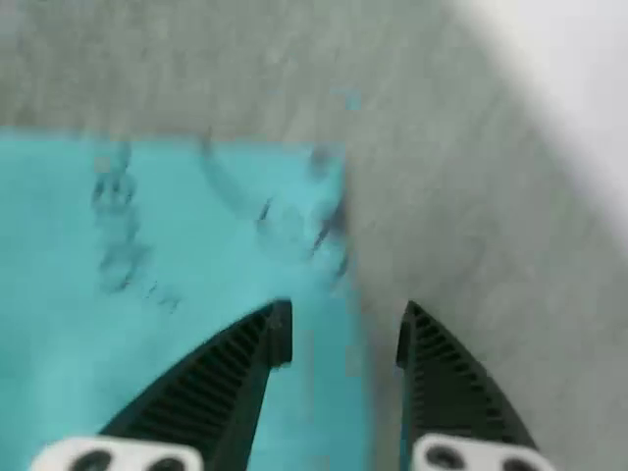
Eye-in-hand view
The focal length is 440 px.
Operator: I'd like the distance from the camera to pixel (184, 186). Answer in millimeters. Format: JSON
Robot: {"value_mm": 181}
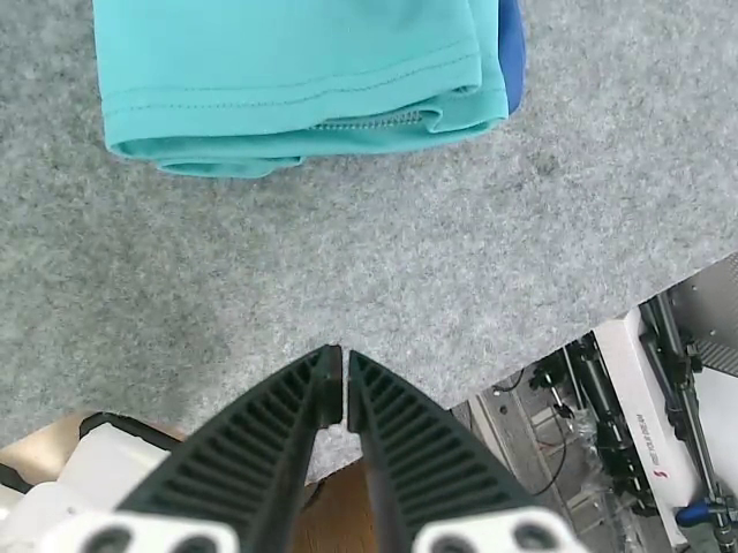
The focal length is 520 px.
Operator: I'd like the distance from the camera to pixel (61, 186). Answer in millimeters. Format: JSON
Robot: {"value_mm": 230}
